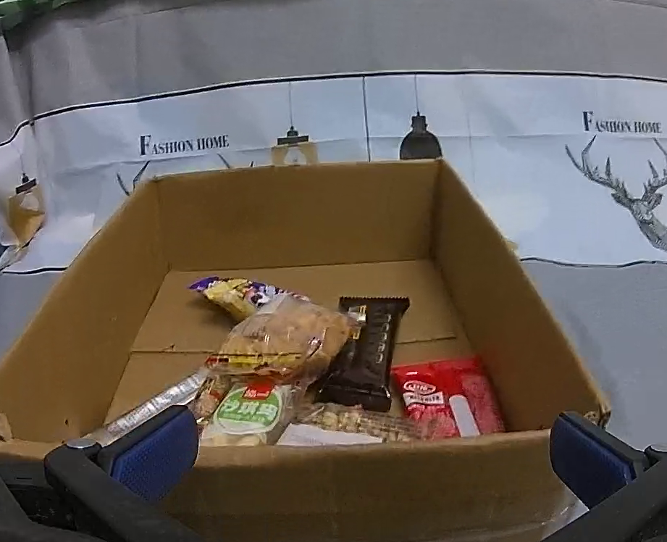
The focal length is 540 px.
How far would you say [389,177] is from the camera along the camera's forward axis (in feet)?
1.581

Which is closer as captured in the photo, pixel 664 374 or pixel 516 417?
pixel 516 417

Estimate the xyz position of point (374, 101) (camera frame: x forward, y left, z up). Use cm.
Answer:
(68.5, -5.1, 22.2)

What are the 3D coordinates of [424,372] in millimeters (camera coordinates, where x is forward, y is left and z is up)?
(359, -61, -69)

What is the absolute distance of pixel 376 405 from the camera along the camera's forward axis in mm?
333

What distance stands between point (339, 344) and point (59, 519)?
11.04 inches

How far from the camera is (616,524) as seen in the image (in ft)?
0.202

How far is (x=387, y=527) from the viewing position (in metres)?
0.200

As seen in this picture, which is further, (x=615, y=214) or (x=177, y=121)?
(x=177, y=121)

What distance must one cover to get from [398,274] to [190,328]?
0.638 ft

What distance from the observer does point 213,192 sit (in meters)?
0.489

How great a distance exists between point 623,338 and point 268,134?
49.8 centimetres

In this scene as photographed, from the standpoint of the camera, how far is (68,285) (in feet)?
1.042

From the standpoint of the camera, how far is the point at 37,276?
586 mm

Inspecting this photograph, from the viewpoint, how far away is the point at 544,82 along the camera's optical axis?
0.670 meters

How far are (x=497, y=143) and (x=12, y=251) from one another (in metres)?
0.686

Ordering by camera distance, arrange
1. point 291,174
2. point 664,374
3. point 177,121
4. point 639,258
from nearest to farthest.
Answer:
point 664,374, point 291,174, point 639,258, point 177,121

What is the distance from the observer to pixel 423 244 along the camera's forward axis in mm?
515

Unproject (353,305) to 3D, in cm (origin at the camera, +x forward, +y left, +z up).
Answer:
(42.8, -1.5, -2.7)

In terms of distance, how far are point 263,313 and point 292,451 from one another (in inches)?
6.52

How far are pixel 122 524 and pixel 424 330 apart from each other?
1.208ft

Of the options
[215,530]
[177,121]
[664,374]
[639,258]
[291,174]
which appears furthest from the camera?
[177,121]
